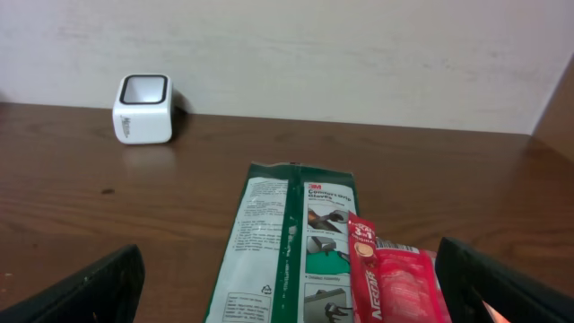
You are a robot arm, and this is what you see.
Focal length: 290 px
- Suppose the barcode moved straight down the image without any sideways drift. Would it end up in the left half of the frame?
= no
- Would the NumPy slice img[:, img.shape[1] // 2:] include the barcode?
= yes
